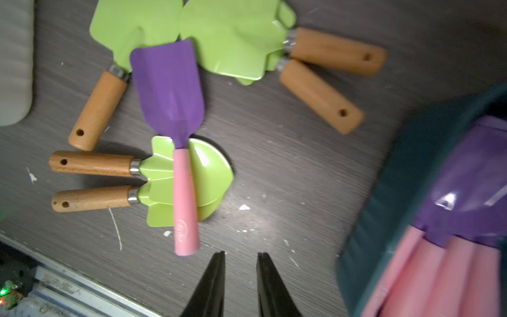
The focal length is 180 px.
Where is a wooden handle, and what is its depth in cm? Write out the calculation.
Location: (321, 97)
Opposite edges: (284, 68), (357, 126)
Size in pixels = sqrt((357 - 284)^2 + (126 - 68)^2) = 93 px
Physical size: about 7.8 cm
Depth = focal length * physical size / size in pixels = 180 * 7.8 / 93 = 15.1 cm
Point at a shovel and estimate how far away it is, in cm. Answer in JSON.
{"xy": [129, 24], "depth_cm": 18.0}
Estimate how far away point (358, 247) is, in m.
0.17
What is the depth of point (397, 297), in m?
0.17
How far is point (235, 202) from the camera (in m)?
0.21
